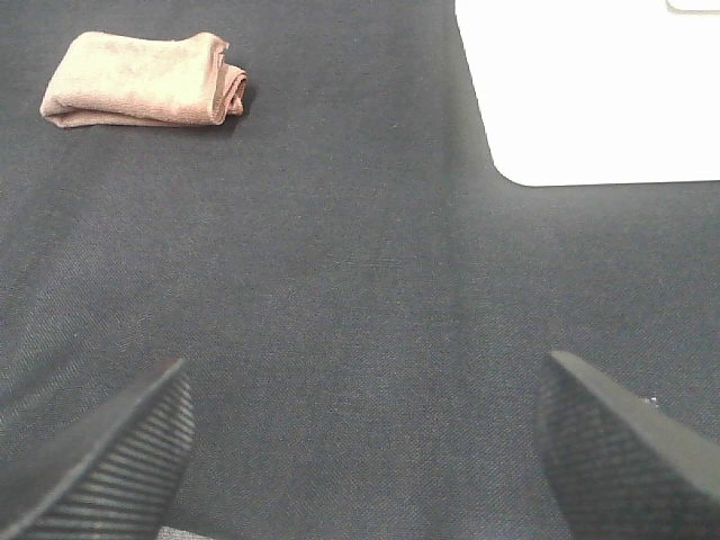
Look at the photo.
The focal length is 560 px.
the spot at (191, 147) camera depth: 0.493 m
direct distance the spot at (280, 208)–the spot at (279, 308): 0.095 m
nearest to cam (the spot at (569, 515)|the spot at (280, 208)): the spot at (569, 515)
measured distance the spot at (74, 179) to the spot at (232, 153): 0.129 m
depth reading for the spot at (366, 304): 0.390 m
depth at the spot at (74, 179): 0.469 m
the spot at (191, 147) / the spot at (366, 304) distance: 0.223 m
